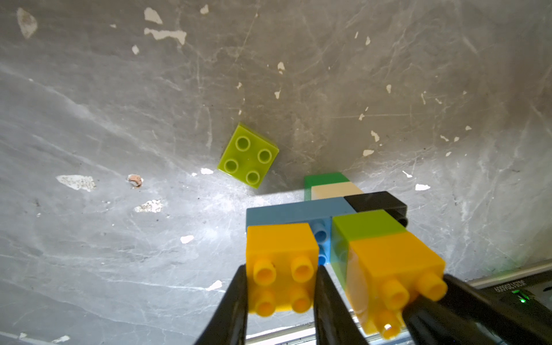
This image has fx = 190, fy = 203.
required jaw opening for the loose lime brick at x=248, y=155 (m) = 0.032
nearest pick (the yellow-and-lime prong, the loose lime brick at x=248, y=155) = yellow-and-lime prong
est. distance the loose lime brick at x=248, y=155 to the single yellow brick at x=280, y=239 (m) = 0.060
